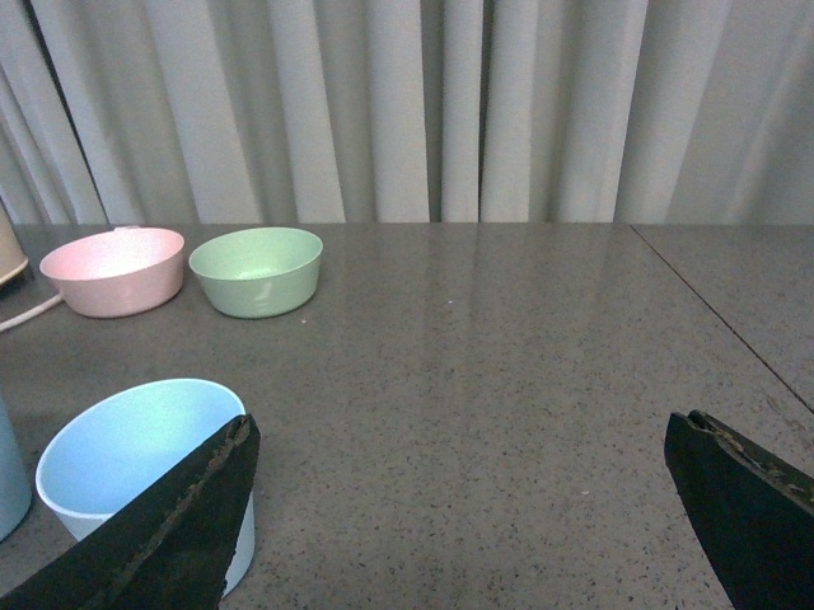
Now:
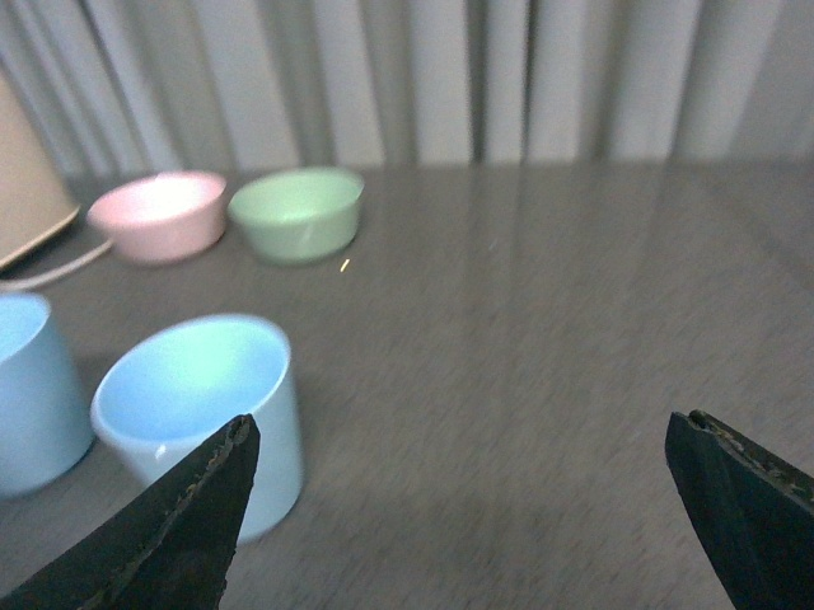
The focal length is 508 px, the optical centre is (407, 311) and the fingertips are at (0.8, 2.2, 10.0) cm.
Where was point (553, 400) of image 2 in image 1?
[508, 458]
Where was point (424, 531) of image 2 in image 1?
[379, 598]
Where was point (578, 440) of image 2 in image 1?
[531, 498]
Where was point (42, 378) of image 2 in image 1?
out of view
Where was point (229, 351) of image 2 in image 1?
[181, 412]
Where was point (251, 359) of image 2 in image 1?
[204, 420]
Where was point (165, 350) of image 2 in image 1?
[115, 410]
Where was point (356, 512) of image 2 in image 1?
[310, 579]
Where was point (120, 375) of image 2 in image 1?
[66, 438]
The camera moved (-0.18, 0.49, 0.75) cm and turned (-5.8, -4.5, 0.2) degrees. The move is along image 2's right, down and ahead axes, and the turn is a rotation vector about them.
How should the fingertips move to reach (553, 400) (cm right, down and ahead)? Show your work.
Match in image 1: (508, 458)
Lens distortion: small
With the camera's turn undone = (508, 458) rotated by (5.8, 4.5, -0.2) degrees = (548, 405)
Parallax in x = 548 - 553 = -5 px, too small to triangulate
Estimated depth ≈ 31.3 cm
Right of the camera = (x - centre x) * depth / focal length = (553 - 407) * 31.3 / 508 = 9.0 cm
Down from the camera = (y - centre y) * depth / focal length = (400 - 311) * 31.3 / 508 = 5.5 cm
From the fingertips = (right, down, depth) - fingertips = (9.0, 5.5, 31.3) - (0.8, 2.2, 10.0) = (8.2, 3.3, 21.3) cm
Is that point where the fingertips would close? no
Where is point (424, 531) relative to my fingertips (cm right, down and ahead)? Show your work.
Match in image 1: (379, 598)
Lens distortion: small
With the camera's turn undone = (379, 598) rotated by (5.8, 4.5, -0.2) degrees = (420, 533)
Parallax in x = 420 - 424 = -4 px, too small to triangulate
Estimated depth ≈ 24.4 cm
Right of the camera = (x - centre x) * depth / focal length = (424 - 407) * 24.4 / 508 = 0.8 cm
Down from the camera = (y - centre y) * depth / focal length = (531 - 311) * 24.4 / 508 = 10.6 cm
From the fingertips = (right, down, depth) - fingertips = (0.8, 10.6, 24.4) - (0.8, 2.2, 10.0) = (0.0, 8.4, 14.4) cm
Is that point where the fingertips would close? no
